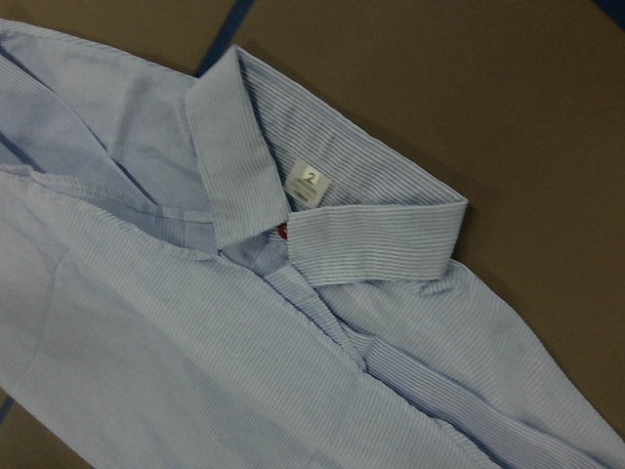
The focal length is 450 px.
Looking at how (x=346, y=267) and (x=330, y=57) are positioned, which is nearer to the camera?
(x=330, y=57)

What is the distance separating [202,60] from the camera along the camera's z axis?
0.29 metres

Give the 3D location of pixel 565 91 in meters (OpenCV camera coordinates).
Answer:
(0.125, -0.070, 0.223)

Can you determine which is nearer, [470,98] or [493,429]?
[470,98]

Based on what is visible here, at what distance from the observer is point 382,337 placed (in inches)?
11.58

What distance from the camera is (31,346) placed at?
42.3 cm

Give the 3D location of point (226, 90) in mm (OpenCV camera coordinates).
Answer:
(-54, -89, 280)

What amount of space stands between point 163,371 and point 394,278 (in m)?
0.23

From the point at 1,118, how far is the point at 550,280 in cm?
42.4

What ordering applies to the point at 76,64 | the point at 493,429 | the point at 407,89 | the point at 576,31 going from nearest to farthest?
the point at 576,31
the point at 407,89
the point at 493,429
the point at 76,64

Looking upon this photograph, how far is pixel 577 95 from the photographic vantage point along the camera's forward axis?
8.74 inches

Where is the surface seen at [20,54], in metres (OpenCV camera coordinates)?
(-0.223, -0.136, 0.341)

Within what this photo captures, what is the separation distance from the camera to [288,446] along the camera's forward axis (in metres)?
0.35

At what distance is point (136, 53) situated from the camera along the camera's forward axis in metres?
0.30

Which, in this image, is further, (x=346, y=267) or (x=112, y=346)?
(x=112, y=346)

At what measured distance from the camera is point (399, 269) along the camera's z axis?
267 mm

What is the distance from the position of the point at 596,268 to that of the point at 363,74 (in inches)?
6.46

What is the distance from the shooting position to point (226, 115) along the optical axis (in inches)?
11.24

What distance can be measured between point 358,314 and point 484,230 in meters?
0.10

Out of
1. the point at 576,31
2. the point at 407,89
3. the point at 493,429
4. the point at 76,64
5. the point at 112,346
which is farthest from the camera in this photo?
the point at 112,346

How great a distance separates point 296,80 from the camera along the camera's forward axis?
0.890ft

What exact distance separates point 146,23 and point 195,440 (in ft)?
1.08

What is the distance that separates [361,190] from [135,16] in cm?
19.0
